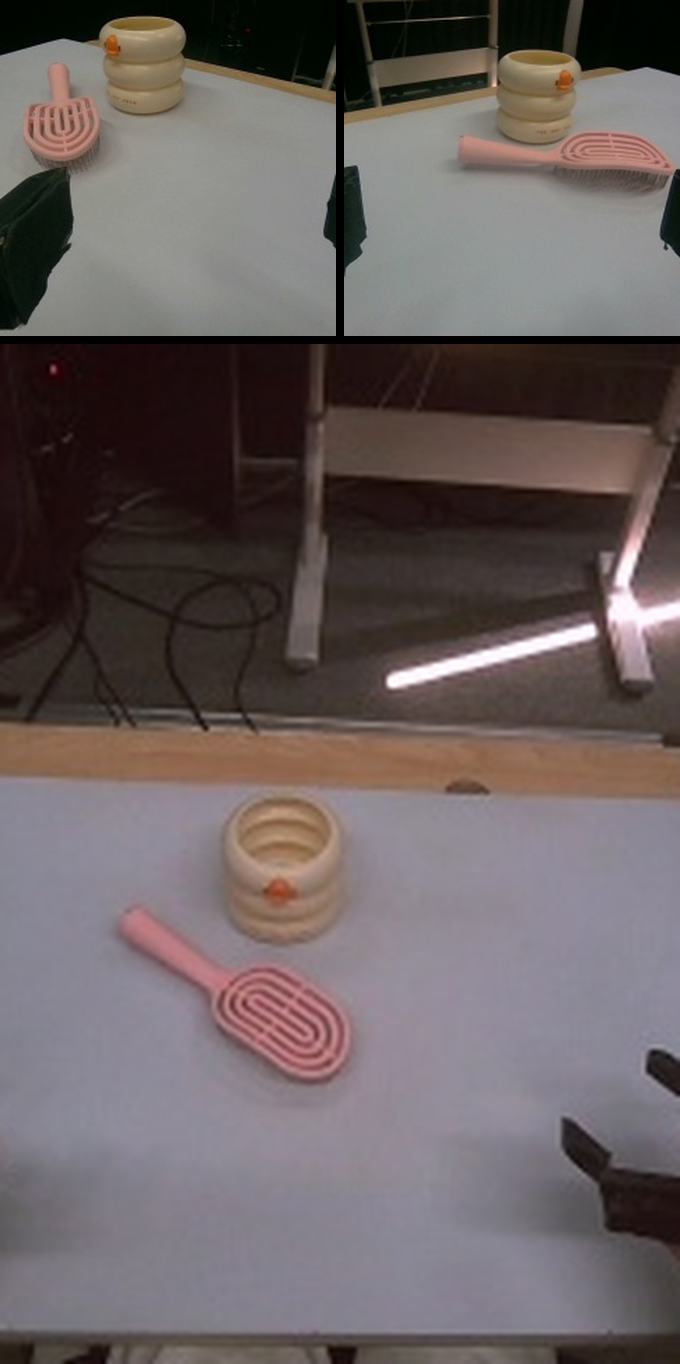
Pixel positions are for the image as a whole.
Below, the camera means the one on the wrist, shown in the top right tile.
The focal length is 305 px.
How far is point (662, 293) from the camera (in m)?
0.214
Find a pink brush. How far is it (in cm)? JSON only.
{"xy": [607, 150], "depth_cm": 32.1}
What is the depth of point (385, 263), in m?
0.234
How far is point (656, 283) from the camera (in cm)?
22.1
